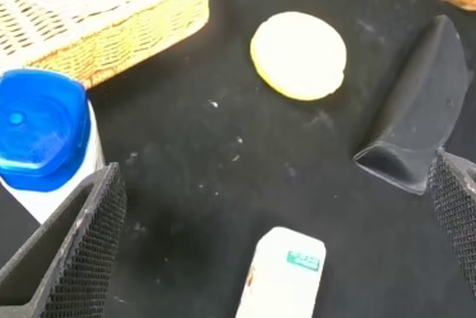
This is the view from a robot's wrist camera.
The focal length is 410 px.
Q1. Check whether the width of the lemon at pixel (297, 45) is under 50 millimetres.
A1. Nope

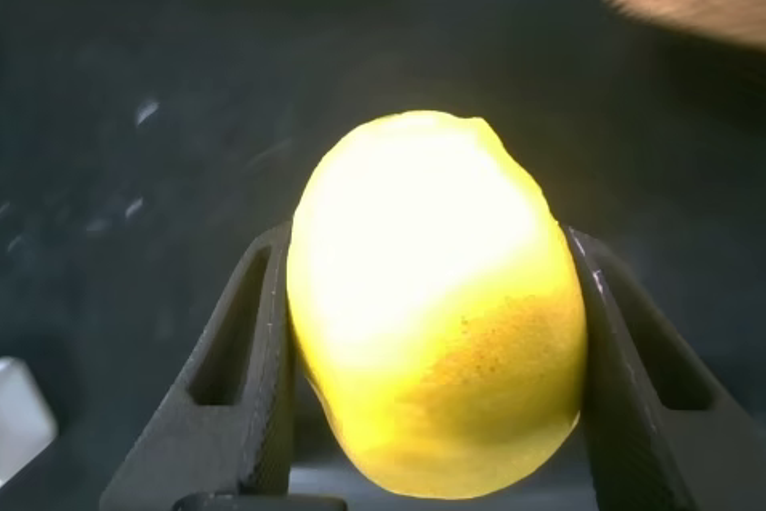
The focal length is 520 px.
Q2. Check whether the width of the pale yellow lemon is under 30 millimetres.
A2. Nope

